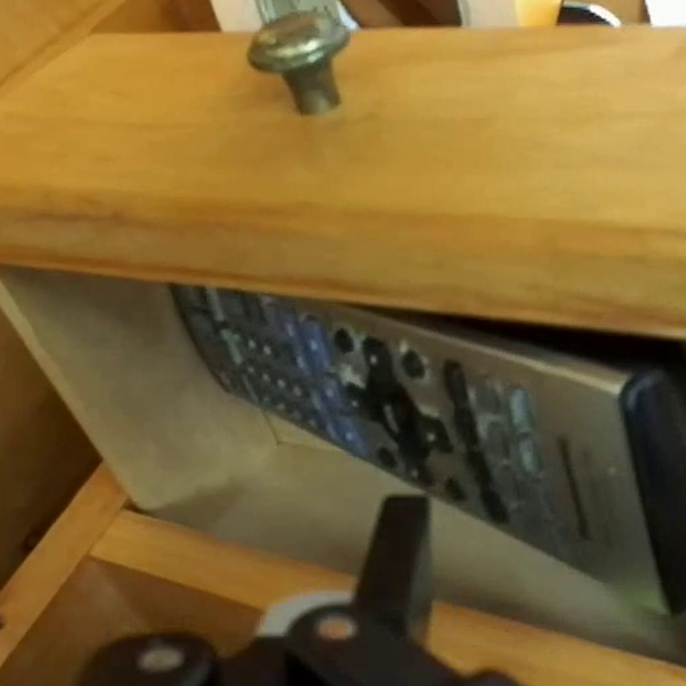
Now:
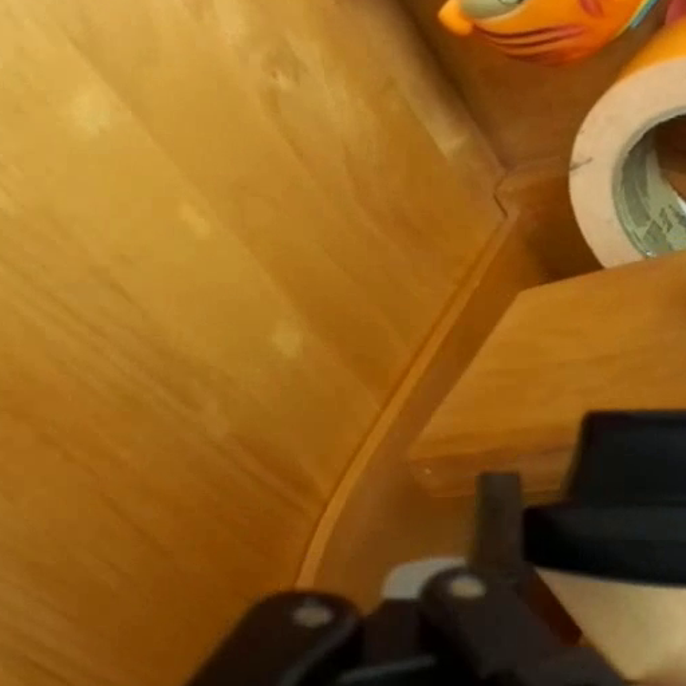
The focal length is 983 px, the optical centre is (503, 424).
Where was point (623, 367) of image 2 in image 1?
[153, 141]
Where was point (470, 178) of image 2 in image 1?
out of view
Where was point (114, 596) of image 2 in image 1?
out of view
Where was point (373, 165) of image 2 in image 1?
out of view
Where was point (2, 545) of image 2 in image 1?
out of view
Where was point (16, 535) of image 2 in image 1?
out of view
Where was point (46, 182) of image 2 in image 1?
out of view
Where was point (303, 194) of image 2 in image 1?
out of view
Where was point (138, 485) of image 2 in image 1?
out of view
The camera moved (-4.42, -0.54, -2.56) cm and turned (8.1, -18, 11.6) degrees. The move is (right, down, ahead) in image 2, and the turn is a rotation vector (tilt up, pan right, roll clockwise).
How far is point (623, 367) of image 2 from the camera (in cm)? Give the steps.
Same point in image 1: (153, 141)
Lens distortion: small
Without the rotation = (153, 141) rotated by (-8.1, 18, -11.6) degrees = (447, 339)
Disparity in x = 447 - 623 = -176 px
Pixels from centre = 447 - 503 = -56 px
Depth = (focal length * move right - pixels from centre * move ahead) / disparity = (983 * (-4.42) - (-56) * (-2.56)) / (-176) = (-4344.86 - 143.36) / (-176) = -4488.22 / (-176) = 25.5 cm
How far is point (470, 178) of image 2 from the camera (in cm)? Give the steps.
Same point in image 1: out of view, so can't triangulate
Depth by eye ≈ 48.4 cm
